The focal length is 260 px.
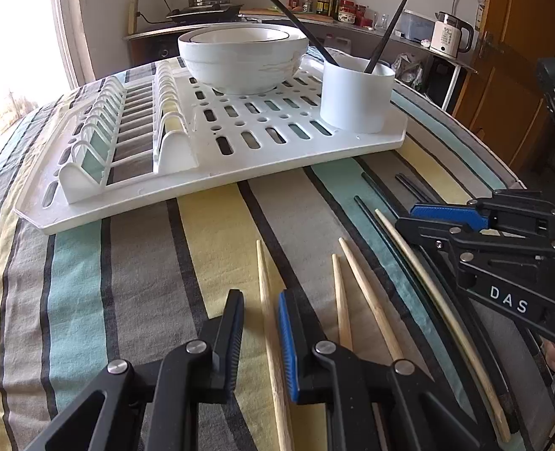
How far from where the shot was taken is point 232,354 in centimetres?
7.9

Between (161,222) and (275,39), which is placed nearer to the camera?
(161,222)

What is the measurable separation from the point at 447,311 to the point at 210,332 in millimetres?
136

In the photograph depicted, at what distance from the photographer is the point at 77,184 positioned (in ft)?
0.474

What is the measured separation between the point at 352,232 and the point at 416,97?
354mm

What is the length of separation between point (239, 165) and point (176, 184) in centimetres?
4.8

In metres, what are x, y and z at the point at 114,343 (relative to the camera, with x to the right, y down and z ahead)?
(-0.084, 0.062, 0.105)

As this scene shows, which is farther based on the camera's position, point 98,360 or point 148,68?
point 148,68

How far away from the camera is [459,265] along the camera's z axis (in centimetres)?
9.6

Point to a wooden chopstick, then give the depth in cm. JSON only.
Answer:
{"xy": [267, 299], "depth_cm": 12.9}

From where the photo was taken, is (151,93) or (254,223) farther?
(151,93)

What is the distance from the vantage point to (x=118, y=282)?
12.8 centimetres

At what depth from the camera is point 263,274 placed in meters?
0.137

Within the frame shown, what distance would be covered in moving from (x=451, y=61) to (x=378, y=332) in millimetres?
1384

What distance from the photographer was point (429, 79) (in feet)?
4.053

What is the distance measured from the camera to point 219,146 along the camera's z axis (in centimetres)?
20.3

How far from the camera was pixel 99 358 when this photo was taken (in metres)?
0.098

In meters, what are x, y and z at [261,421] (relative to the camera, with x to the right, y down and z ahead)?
(-0.006, 0.088, 0.092)
